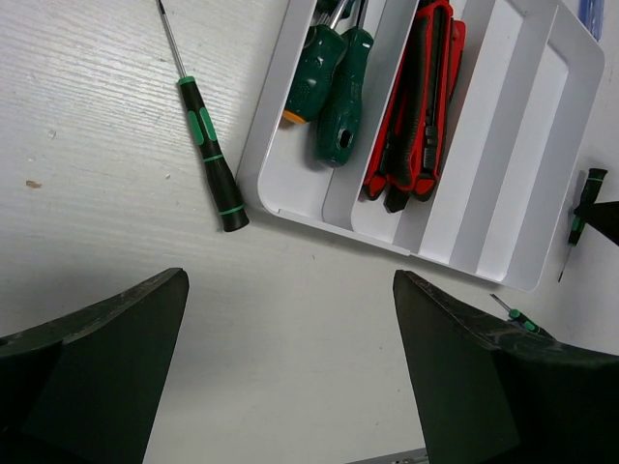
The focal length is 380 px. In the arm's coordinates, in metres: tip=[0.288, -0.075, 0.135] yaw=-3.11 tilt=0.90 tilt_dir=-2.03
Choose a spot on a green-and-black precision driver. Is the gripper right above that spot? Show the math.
Green-and-black precision driver: pixel (222, 184)
Going straight down, the gripper lands at: (200, 241)
Offset right in the image ≈ 0.010 m
Offset up in the image ≈ 0.038 m
Image right, in the arm's axes = (cos(yaw), sin(yaw)) = (cos(-3.11), sin(-3.11)) = (-1.000, -0.032)
Image up, in the arm's axes = (-sin(yaw), cos(yaw)) = (0.032, -1.000)
Move = offset right * image right + offset up * image up = 0.010 * (-1.000, -0.032) + 0.038 * (0.032, -1.000) = (-0.009, -0.038) m
New position = tip + move = (0.288, -0.075) + (-0.009, -0.038) = (0.279, -0.113) m
Distance to move = sqrt((-0.009)^2 + (-0.038)^2) = 0.039 m
Lined up (within 0.02 m)? 0.039 >= 0.02, so no
